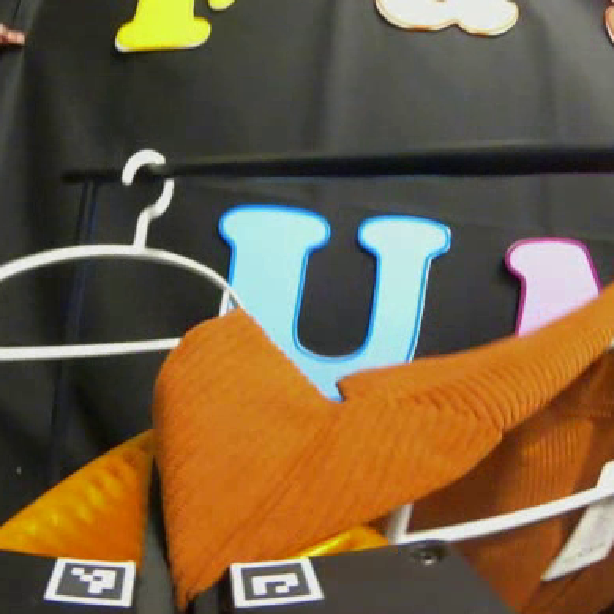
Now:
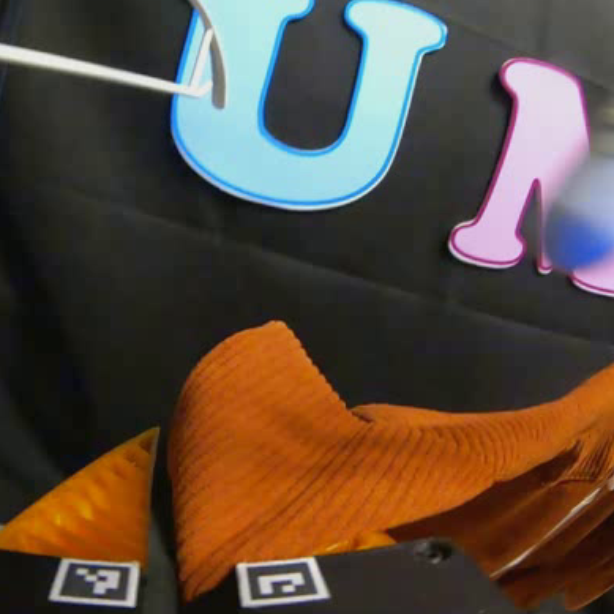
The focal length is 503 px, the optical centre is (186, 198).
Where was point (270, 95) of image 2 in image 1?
[302, 315]
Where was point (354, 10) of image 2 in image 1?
[366, 231]
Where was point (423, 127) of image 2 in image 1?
[439, 322]
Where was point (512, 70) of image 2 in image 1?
[517, 253]
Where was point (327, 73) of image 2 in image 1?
[348, 291]
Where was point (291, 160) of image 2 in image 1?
[323, 366]
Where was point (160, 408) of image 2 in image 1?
hidden
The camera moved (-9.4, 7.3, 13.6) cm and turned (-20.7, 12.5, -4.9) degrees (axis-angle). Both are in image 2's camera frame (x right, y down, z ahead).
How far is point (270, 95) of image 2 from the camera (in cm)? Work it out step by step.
Same point in image 1: (302, 315)
Lens distortion: too large to triangulate
Depth by eye ≈ 58.5 cm
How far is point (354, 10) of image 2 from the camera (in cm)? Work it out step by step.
Same point in image 1: (366, 231)
Lens distortion: too large to triangulate
Depth by eye ≈ 54.1 cm
